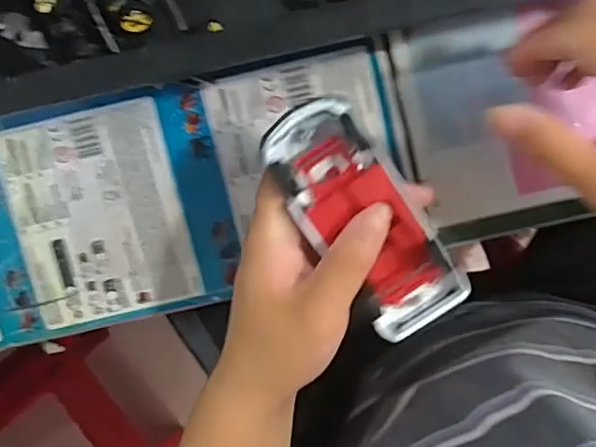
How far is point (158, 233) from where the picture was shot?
37.8 centimetres

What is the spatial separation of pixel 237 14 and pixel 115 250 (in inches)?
6.78

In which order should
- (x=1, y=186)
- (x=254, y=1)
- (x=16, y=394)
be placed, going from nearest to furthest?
(x=254, y=1)
(x=1, y=186)
(x=16, y=394)

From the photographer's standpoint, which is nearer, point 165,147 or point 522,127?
point 522,127

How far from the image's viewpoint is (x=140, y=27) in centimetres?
33.5

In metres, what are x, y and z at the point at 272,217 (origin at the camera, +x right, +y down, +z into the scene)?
(-0.012, -0.003, 0.287)

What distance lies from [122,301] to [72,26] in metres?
0.174

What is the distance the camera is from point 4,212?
0.390 m

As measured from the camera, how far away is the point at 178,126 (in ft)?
1.209

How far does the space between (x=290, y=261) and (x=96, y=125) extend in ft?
0.570

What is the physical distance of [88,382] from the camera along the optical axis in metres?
1.028

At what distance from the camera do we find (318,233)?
283 mm

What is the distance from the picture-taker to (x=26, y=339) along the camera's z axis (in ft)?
1.311

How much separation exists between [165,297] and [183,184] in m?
0.077

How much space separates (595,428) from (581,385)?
0.116 feet

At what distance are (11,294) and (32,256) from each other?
1.20 inches

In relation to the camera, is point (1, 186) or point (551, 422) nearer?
point (551, 422)

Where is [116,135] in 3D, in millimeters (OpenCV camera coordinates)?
(-114, -57, 372)

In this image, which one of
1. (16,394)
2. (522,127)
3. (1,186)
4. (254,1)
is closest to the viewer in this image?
(522,127)

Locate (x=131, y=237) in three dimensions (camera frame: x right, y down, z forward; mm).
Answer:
(-107, 9, 381)

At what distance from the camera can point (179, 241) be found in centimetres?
37.8

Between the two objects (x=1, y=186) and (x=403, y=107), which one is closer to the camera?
(x=403, y=107)

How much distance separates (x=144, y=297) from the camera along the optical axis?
387 mm
